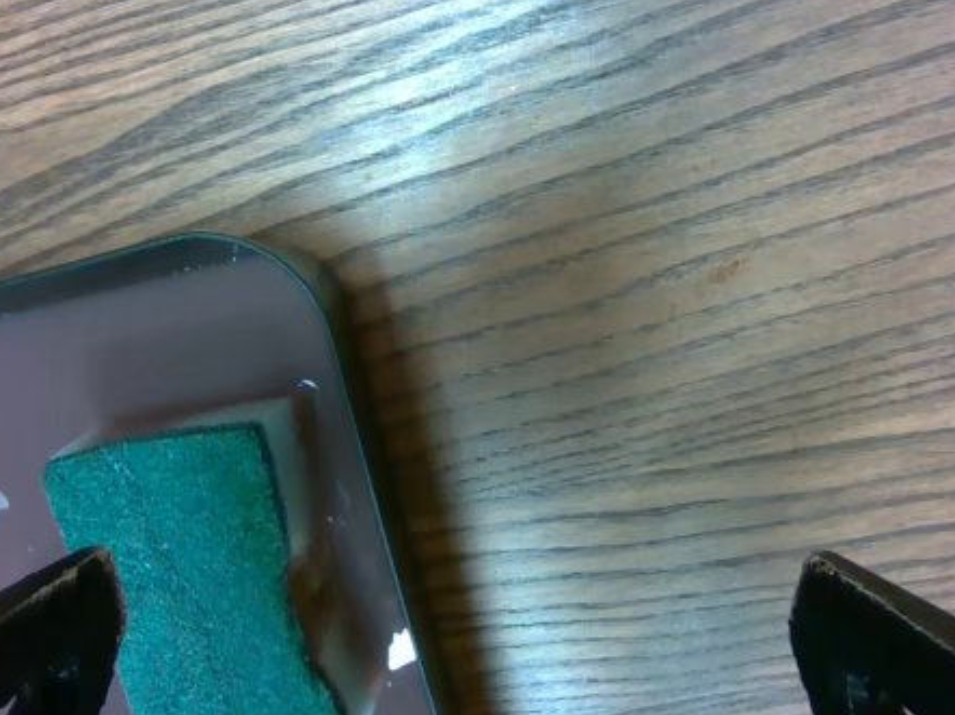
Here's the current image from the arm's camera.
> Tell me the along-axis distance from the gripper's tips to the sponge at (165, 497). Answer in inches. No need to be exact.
2 inches.
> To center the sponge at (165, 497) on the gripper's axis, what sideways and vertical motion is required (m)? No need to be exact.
Left: 0.07 metres, then down: 0.03 metres.
